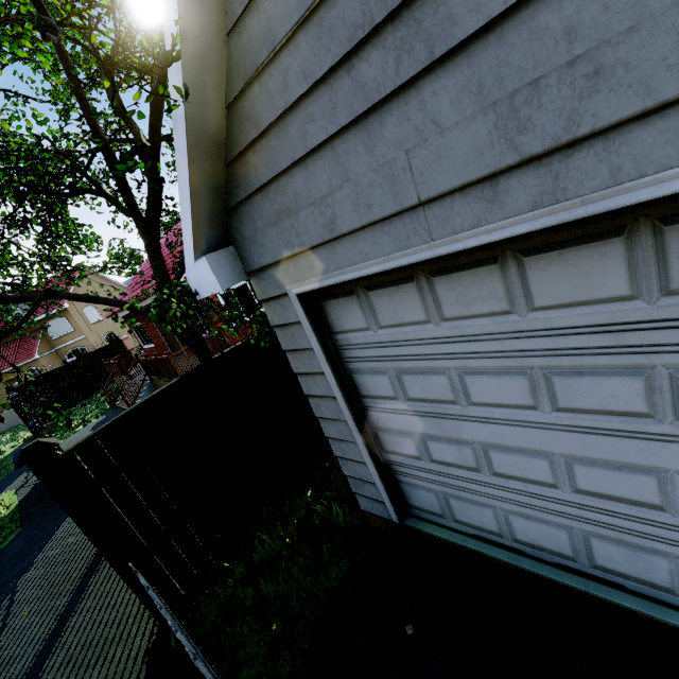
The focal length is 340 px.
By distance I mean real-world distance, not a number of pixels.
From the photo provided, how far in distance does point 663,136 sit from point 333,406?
260 centimetres

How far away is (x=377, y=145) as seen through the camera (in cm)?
172

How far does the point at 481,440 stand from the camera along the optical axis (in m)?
2.38

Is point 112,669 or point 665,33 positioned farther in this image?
point 112,669

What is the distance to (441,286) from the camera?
200cm

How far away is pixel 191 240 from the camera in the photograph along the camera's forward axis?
267 centimetres

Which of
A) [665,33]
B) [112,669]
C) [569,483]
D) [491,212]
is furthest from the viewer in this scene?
[112,669]

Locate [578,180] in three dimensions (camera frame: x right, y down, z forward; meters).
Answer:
(0.91, -0.60, 1.29)

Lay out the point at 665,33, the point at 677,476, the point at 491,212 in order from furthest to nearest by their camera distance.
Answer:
the point at 677,476
the point at 491,212
the point at 665,33

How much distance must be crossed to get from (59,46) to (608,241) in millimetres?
4318

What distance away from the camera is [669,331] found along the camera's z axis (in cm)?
145

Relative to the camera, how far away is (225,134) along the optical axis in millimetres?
2316

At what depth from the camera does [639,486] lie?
1.85 meters

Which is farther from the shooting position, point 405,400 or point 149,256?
point 149,256

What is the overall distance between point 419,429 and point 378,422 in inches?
16.5

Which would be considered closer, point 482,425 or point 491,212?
point 491,212

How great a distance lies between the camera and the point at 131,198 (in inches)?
163

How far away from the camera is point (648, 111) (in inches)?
43.6

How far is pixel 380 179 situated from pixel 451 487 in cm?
242

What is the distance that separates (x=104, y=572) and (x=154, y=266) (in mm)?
4871

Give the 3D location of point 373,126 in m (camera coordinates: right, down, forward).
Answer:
(0.17, -1.06, 1.69)

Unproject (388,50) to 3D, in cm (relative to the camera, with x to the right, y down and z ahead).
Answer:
(22, -127, 149)

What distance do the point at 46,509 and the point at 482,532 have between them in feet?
34.1
